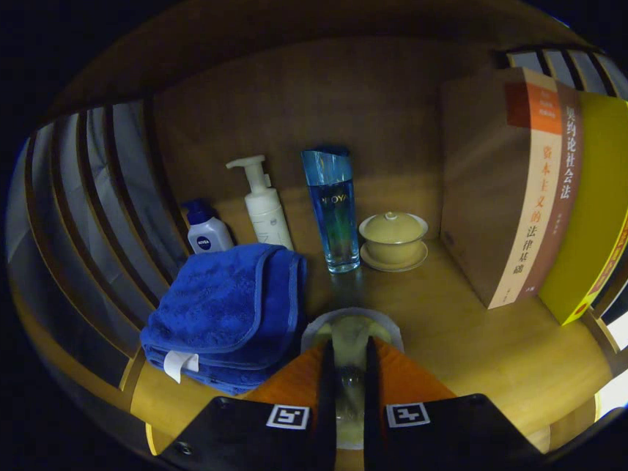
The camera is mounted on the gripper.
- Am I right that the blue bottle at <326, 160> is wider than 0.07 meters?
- no
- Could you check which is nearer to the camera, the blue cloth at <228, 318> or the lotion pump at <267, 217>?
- the blue cloth
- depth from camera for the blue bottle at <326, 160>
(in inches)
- 9.6 inches
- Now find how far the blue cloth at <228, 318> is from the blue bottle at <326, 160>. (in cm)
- 20.7 centimeters
